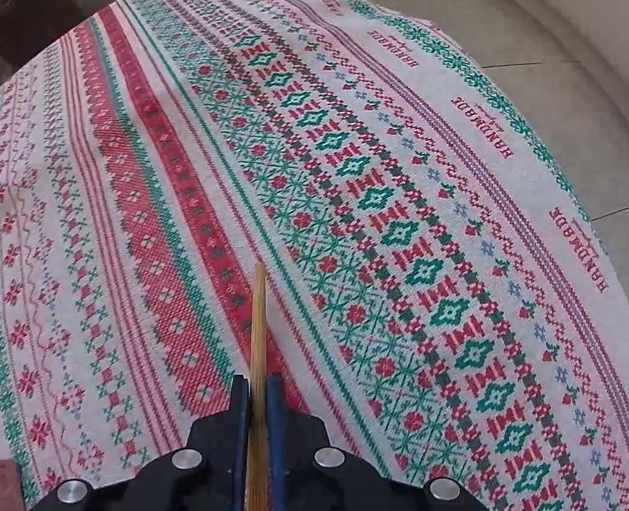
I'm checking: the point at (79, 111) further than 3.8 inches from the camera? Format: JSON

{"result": true}

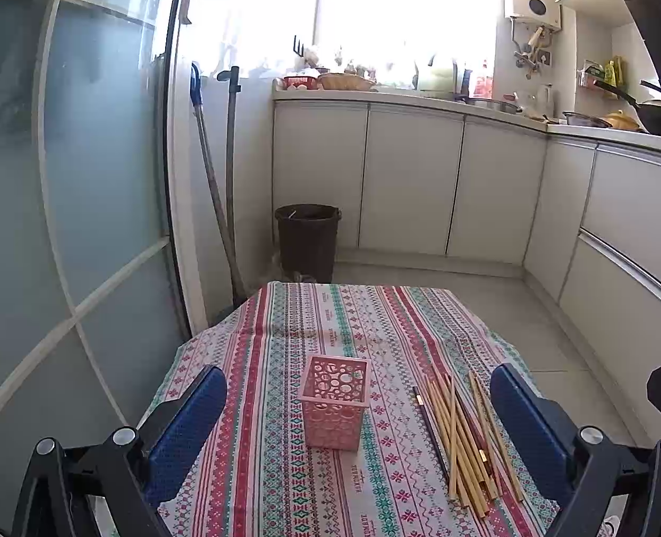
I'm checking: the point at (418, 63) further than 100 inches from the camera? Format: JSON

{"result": false}

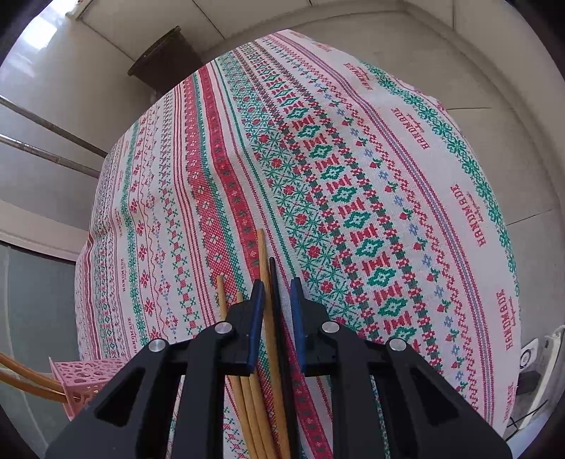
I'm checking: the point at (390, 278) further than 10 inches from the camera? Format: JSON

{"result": false}

